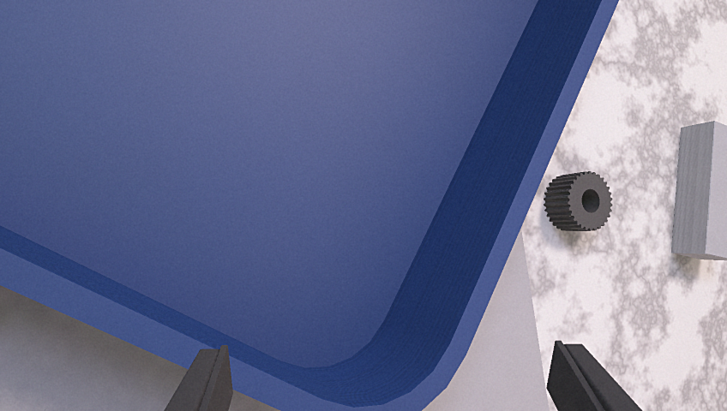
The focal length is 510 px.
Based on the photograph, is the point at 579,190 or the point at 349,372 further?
the point at 579,190

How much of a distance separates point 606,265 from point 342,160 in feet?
0.525

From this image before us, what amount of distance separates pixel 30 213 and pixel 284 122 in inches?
3.70

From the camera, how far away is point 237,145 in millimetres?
199

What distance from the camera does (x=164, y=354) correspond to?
138 mm

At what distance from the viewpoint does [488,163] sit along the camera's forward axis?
0.707ft

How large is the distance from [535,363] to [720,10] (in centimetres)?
25.7

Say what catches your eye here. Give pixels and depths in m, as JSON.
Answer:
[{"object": "block", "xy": [701, 193], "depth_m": 0.286}, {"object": "gear", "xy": [570, 203], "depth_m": 0.247}]

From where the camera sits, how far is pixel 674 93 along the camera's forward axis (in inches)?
12.00

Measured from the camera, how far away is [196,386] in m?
0.093

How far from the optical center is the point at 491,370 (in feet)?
0.798

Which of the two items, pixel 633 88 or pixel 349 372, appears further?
pixel 633 88

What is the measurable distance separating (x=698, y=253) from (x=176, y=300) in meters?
0.269

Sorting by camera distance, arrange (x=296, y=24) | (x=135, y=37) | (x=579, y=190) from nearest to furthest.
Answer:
(x=135, y=37)
(x=296, y=24)
(x=579, y=190)

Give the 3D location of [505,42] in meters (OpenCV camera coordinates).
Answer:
(0.070, -0.080, 0.253)

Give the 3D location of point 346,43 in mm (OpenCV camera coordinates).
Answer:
(-7, -69, 220)

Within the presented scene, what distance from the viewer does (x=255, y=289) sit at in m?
0.199

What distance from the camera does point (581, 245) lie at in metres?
0.270
